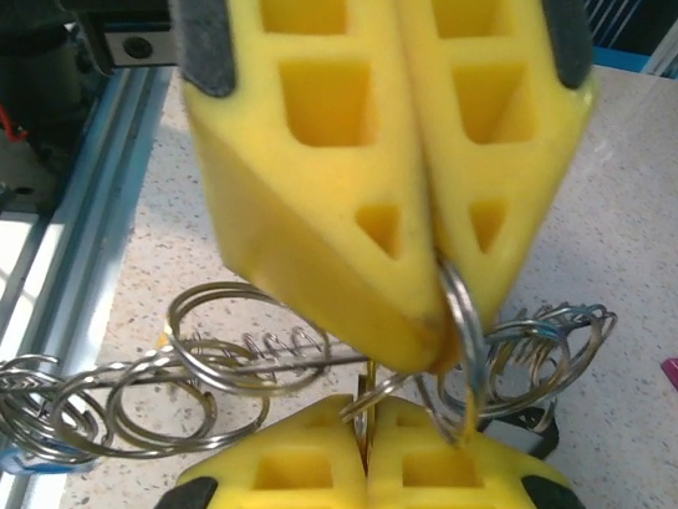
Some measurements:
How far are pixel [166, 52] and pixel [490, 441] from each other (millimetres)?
Straight line: 102 mm.
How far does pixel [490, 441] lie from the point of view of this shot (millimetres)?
That's 72 mm.
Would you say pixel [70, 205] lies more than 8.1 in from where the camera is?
Yep
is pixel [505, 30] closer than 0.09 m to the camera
Yep
